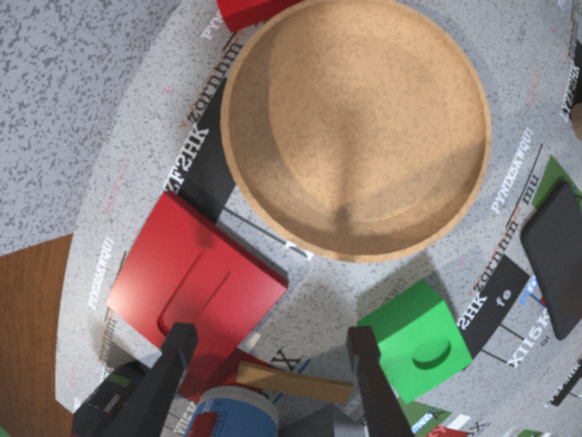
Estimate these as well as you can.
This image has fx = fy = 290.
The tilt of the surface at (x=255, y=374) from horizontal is 0°.
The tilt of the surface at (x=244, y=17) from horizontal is 90°.
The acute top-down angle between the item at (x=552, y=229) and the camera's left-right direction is 49°.
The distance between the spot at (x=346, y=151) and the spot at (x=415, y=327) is 11 centimetres.
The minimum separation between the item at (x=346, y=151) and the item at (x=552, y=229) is 7 centimetres.
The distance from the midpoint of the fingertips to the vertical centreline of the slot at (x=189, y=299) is 6 centimetres.
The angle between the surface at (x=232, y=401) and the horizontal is 89°.
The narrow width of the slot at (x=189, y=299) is 2 centimetres.
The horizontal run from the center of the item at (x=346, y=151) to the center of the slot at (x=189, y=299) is 15 centimetres.
